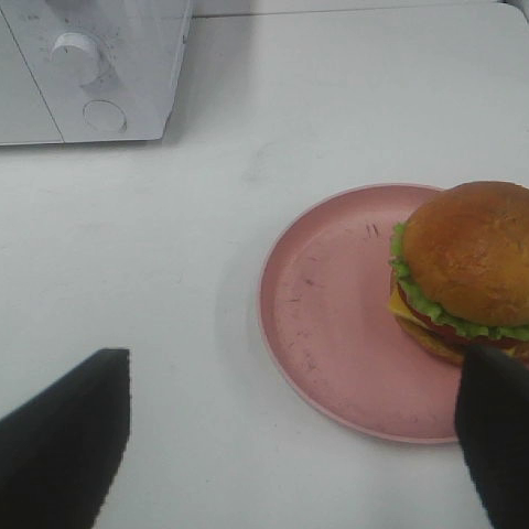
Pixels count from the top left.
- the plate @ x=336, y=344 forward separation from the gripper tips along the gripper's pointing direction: 23.4 cm
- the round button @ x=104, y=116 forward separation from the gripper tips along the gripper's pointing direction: 40.2 cm
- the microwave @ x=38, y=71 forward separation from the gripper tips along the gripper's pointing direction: 37.9 cm
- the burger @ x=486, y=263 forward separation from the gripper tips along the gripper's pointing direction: 18.9 cm
